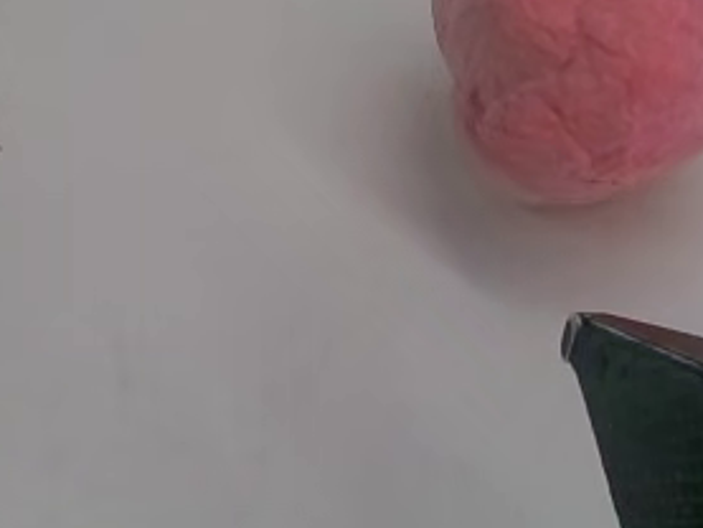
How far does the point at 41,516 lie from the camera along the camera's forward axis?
176mm

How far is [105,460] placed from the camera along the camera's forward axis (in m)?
0.183

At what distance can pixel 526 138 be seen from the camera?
190 millimetres

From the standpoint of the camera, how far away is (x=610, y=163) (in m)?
0.189

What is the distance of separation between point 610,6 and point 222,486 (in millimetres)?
106

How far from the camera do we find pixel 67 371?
19.5 centimetres

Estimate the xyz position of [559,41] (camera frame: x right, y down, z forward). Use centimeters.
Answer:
(3.5, -3.8, 18.1)

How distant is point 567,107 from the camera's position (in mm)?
185

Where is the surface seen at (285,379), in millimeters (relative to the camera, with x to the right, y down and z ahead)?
(-13, 22, 192)

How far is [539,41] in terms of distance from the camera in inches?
7.16

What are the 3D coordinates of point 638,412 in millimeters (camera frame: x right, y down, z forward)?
(25, 13, 95)

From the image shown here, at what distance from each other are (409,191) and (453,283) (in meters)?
0.025

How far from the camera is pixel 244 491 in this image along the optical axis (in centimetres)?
17.8

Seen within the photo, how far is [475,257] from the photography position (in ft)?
0.678
